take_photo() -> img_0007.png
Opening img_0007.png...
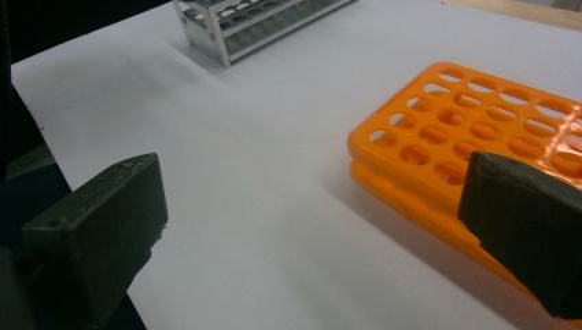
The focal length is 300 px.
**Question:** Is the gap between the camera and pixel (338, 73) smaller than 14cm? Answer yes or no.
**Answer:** No.

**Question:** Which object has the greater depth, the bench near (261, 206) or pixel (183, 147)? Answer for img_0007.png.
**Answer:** Pixel (183, 147).

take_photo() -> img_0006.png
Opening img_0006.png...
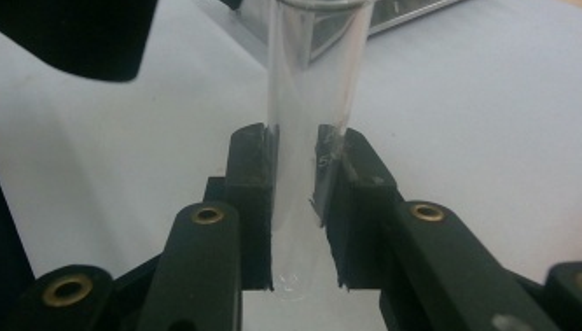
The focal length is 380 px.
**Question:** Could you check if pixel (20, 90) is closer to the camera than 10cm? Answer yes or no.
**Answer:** No.

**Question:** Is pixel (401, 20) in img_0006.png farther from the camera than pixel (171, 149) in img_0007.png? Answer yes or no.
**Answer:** Yes.

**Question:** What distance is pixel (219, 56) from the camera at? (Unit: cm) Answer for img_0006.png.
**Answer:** 28.8cm.

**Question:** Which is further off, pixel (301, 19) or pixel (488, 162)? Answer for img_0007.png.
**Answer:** Pixel (301, 19).

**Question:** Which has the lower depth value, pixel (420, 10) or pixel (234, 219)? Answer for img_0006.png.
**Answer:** Pixel (234, 219).

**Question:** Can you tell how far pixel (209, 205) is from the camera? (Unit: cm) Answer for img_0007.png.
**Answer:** 23.3cm.

